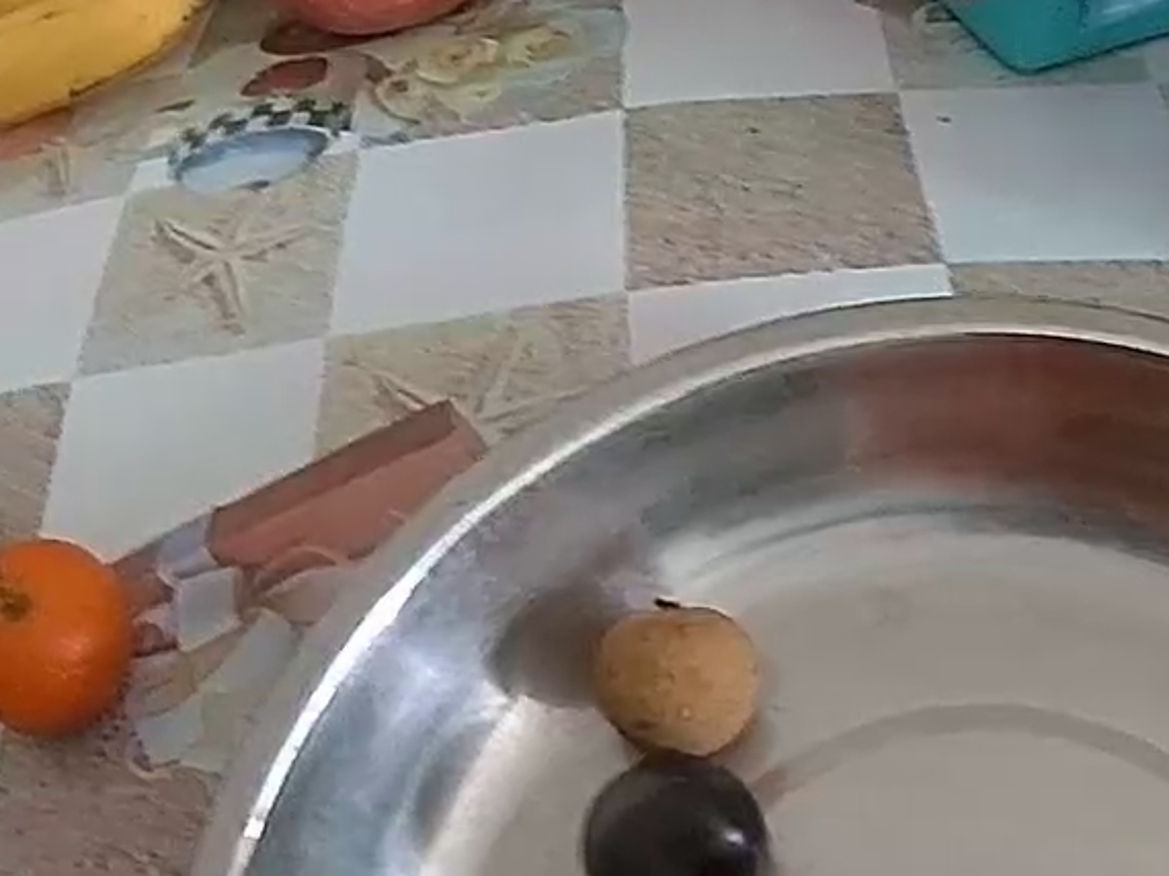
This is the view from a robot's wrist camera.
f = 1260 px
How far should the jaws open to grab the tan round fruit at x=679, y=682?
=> 2.6cm
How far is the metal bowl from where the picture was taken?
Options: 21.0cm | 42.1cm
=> 21.0cm
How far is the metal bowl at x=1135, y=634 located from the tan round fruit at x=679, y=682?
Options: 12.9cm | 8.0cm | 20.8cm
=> 8.0cm
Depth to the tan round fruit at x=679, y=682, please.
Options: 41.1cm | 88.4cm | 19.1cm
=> 19.1cm
